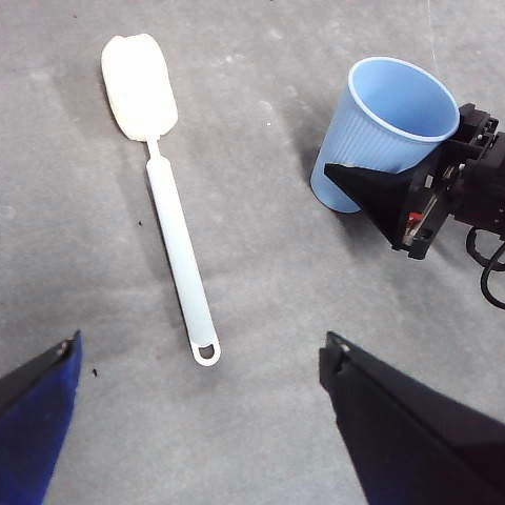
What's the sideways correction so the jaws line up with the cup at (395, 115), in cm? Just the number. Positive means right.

+15.0

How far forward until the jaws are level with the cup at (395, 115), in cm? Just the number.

27.4

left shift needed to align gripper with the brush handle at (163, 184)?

Yep

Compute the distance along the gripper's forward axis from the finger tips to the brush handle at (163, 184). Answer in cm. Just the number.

24.8

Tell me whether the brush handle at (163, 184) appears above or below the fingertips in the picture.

Above

